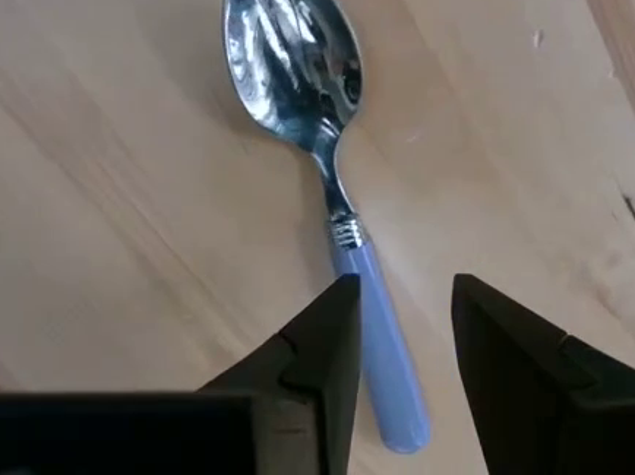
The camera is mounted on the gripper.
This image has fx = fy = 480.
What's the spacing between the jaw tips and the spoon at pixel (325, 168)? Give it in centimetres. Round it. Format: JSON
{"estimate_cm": 5}
